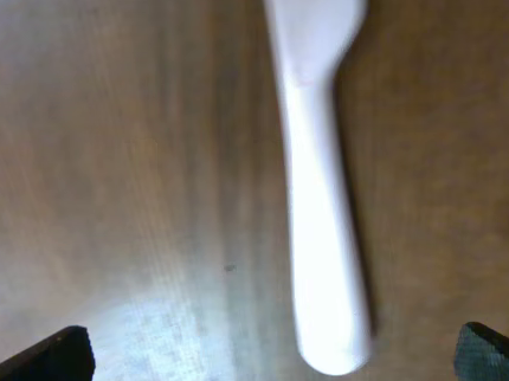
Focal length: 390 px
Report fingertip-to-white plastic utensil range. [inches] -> about 3.3 in
